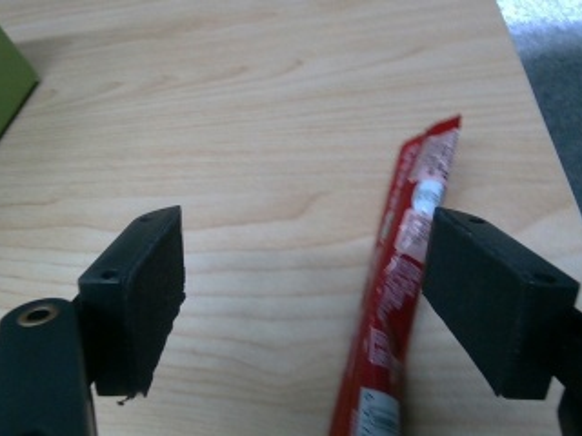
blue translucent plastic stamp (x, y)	Blue translucent plastic stamp not visible
measured distance the spot at (468, 304) to the spot at (453, 140) (centimeters)	9
the spot at (535, 391) depth estimate (centimeters)	7
lens-to-red snack bar distance (centimeters)	12
